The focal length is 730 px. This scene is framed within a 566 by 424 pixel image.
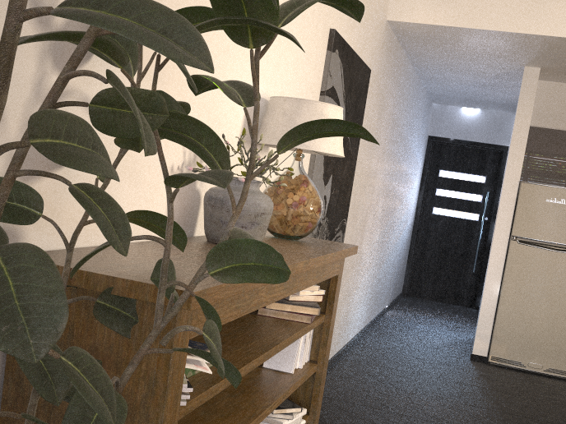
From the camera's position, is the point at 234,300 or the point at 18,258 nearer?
the point at 18,258

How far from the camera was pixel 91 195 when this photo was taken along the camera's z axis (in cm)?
106

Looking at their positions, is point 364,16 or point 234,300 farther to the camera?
point 364,16

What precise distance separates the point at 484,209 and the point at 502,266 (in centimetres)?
347

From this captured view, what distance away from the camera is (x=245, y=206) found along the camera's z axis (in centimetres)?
244

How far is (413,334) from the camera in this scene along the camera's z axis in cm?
757

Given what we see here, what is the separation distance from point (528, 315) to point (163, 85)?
5.13 meters

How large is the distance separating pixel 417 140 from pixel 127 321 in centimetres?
777

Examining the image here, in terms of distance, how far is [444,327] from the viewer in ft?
27.0

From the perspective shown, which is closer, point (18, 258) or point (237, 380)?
point (18, 258)

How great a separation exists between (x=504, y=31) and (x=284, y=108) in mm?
3085

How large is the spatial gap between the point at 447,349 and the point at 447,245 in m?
3.36

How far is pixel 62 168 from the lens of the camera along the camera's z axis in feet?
5.94

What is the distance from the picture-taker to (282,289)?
235 centimetres

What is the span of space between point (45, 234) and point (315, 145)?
1.40 metres

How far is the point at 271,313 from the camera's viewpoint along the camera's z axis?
3.02 meters

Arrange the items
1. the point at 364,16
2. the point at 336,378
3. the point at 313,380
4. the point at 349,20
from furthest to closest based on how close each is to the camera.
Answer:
the point at 336,378
the point at 364,16
the point at 349,20
the point at 313,380

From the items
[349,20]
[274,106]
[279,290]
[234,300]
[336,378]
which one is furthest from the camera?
[336,378]

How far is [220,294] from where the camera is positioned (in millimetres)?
1660

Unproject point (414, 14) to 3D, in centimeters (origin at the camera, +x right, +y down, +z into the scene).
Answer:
(100, -150, 561)

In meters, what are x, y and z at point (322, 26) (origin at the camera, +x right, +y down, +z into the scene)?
(0.21, -0.98, 3.92)

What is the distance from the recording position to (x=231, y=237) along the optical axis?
1.40 meters

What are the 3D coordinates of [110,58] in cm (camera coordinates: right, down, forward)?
(-27, -24, 119)
